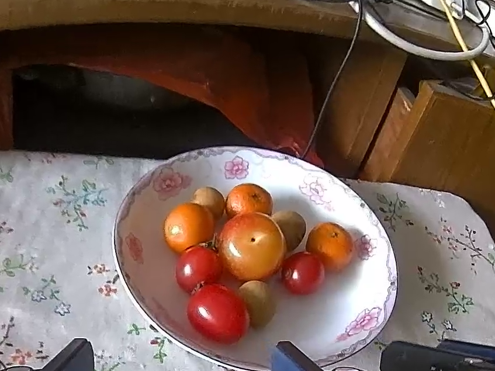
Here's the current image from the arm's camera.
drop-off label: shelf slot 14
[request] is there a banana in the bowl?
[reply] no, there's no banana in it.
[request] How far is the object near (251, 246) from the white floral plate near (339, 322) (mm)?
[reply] roughly 75 millimeters
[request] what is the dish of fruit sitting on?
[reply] it's sitting on a white cloth with a flower print.
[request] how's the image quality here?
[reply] a bit soft and grainy
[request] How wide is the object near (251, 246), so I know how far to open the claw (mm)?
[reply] roughly 41 millimeters
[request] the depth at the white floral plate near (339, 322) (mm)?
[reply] roughly 260 millimeters
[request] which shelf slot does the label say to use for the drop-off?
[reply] the label says shelf slot 14.
